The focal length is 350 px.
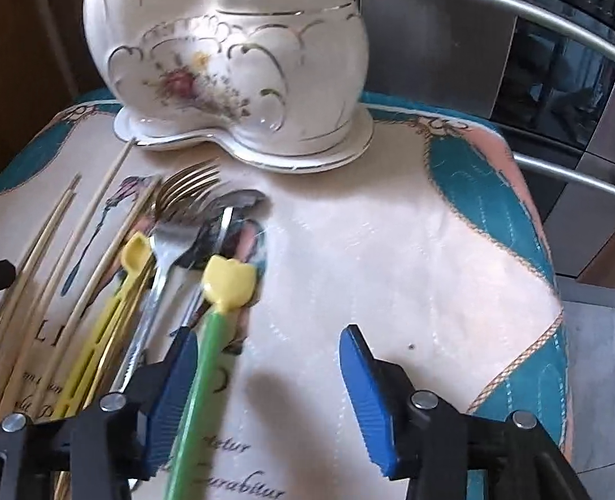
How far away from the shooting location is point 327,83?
155mm

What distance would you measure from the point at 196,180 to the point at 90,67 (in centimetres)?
45.0

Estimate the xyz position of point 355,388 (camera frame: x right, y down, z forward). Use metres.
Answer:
(0.016, 0.043, 0.102)

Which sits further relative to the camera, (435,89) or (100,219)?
(435,89)

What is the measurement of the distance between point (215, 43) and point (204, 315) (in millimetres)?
131

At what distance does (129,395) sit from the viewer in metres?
0.073

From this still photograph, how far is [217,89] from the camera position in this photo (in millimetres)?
162

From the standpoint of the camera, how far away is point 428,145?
0.232 metres

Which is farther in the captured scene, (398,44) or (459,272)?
(398,44)

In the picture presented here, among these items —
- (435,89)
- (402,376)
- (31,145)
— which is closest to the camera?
(402,376)

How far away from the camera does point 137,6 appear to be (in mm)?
130

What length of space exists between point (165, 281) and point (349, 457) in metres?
0.119

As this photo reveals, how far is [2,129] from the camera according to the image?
0.332 meters

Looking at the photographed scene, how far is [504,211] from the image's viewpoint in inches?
7.72

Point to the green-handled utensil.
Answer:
(191, 412)

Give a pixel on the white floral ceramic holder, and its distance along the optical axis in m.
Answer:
[225, 50], 0.141 m

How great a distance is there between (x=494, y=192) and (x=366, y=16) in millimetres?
288

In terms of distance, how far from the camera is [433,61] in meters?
0.382

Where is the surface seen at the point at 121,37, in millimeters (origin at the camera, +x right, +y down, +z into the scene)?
(-95, -115, 141)
